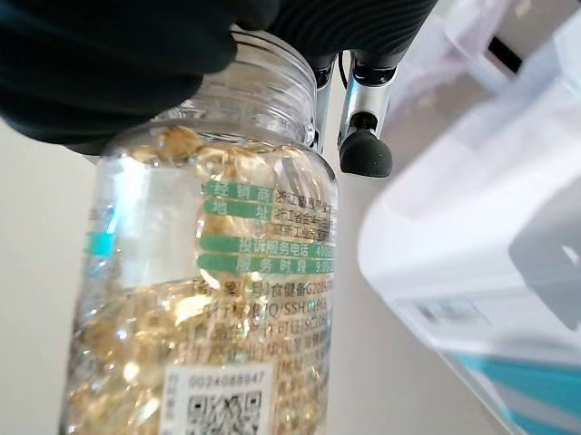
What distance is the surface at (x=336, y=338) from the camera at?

Approximately 54.5 centimeters.

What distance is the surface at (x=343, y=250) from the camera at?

Approximately 59.6 centimeters.

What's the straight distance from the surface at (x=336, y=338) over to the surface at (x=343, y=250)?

Approximately 17.4 centimeters.

